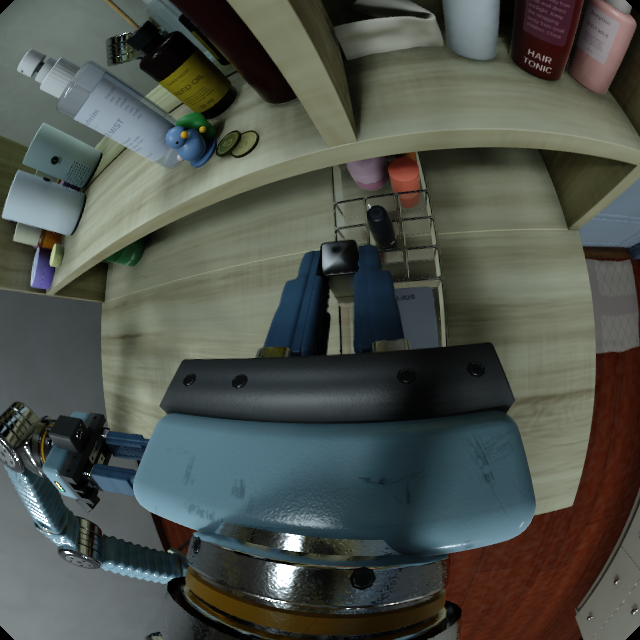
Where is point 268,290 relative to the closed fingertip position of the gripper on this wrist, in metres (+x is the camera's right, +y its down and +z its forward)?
(-0.070, -0.004, 0.140)

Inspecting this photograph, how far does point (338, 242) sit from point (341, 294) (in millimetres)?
39

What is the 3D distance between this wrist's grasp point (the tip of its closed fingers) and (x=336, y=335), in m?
0.118

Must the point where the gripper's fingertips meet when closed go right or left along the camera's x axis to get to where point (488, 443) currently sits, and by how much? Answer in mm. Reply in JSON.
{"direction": "right", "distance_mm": 20}

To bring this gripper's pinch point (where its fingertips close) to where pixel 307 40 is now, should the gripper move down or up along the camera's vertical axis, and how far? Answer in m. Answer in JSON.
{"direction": "up", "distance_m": 0.064}

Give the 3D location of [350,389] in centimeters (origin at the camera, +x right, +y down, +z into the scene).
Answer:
(0.7, 1.6, 6.1)

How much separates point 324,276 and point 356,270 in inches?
0.65

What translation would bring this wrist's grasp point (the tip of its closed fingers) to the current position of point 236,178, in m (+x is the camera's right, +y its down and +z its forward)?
(-0.063, -0.055, -0.013)

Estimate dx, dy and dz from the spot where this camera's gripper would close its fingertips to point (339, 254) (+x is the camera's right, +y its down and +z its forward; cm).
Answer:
(-0.3, -0.4, -1.7)

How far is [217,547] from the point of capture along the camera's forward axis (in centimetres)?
3.2

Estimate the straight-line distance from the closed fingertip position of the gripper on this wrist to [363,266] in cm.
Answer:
3.0

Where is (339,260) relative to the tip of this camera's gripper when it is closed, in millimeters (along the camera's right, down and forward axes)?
(-3, -1, -18)

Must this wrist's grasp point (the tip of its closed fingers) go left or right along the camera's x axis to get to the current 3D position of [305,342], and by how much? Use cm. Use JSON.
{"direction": "left", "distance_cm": 1.8}

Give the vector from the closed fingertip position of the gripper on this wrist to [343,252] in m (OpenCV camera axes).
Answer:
(-0.001, -0.005, -0.017)

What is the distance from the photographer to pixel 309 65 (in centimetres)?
6.5

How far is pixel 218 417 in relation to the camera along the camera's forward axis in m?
0.063

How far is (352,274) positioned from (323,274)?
1.5 cm

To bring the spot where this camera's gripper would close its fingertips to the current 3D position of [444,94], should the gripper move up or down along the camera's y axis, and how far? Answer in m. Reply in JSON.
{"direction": "up", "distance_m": 0.093}

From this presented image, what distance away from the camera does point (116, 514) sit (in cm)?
110.8

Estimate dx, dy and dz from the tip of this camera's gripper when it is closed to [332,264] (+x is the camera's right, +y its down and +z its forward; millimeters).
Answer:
(-7, 1, -17)
